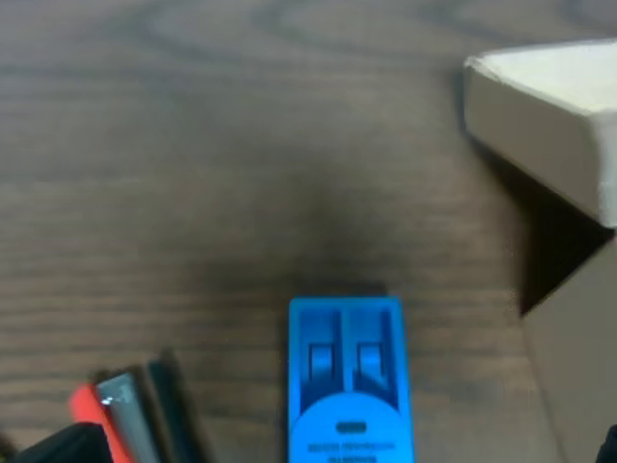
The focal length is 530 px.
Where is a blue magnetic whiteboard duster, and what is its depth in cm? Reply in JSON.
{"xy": [351, 444], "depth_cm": 21.7}
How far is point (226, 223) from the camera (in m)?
0.281
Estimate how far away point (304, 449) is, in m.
0.215
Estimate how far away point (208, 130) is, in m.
0.304
